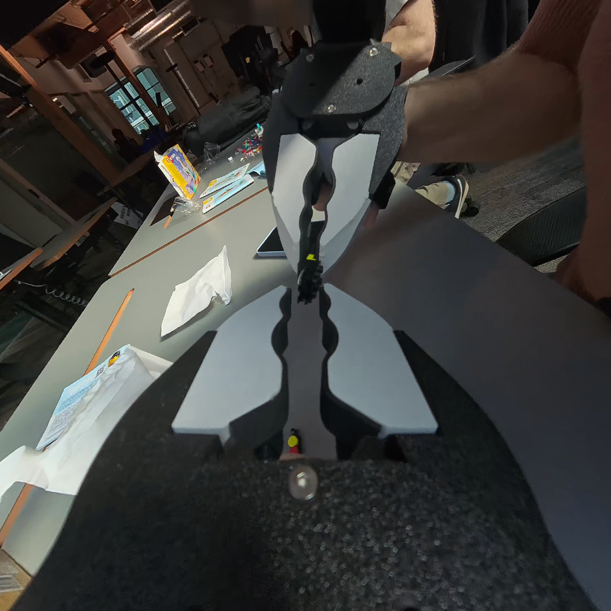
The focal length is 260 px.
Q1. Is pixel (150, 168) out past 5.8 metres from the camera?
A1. No

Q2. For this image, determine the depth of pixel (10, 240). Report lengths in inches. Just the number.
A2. 104.2

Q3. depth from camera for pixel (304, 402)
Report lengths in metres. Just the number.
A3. 0.226

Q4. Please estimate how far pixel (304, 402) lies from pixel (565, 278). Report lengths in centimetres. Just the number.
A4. 24.6

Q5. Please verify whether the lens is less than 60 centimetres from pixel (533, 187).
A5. No

